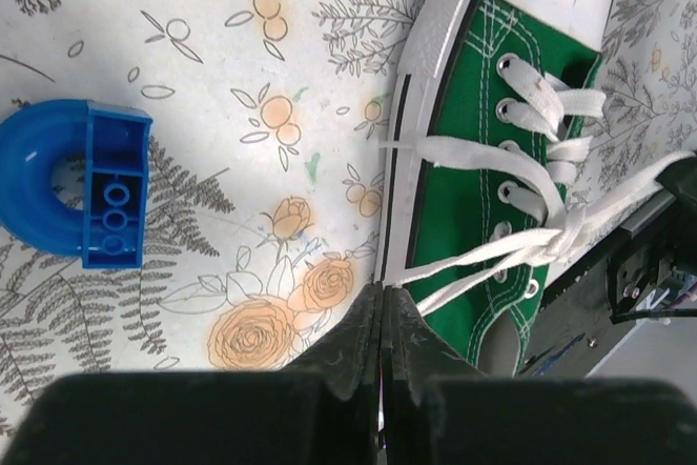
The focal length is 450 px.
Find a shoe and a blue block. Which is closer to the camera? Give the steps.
Shoe: at (501, 48), depth ≈ 17.7 cm
Blue block: at (59, 127), depth ≈ 12.8 cm
Comparison: 12.8 < 17.7
Closer to the camera: blue block
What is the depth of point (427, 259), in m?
0.208
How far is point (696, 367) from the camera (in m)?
0.609
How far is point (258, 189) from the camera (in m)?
0.179
